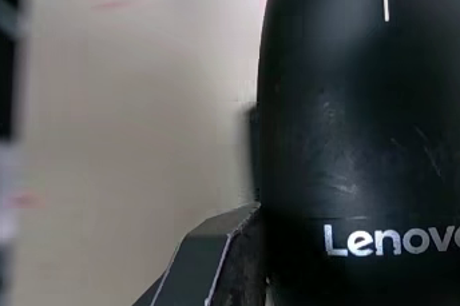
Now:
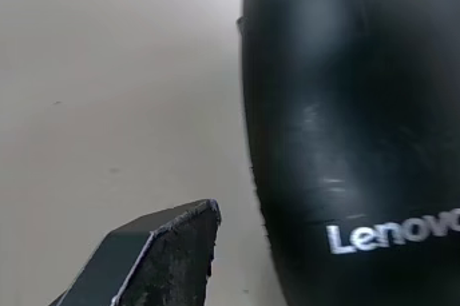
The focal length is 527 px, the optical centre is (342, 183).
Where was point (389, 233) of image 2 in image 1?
moved
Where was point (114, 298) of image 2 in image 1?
on the gripper
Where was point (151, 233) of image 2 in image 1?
on the gripper
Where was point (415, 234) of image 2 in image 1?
moved
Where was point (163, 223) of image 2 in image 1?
on the gripper
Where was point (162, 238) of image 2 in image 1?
on the gripper
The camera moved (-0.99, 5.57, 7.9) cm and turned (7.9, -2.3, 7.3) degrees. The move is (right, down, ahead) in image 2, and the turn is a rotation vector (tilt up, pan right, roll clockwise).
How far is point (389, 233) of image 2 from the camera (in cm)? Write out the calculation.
Same point in image 1: it moved, so can't triangulate
Estimated depth ≈ 9.6 cm
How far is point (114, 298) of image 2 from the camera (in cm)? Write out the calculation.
Same point in image 1: it moves with the camera, so can't triangulate
Estimated depth ≈ 6.1 cm
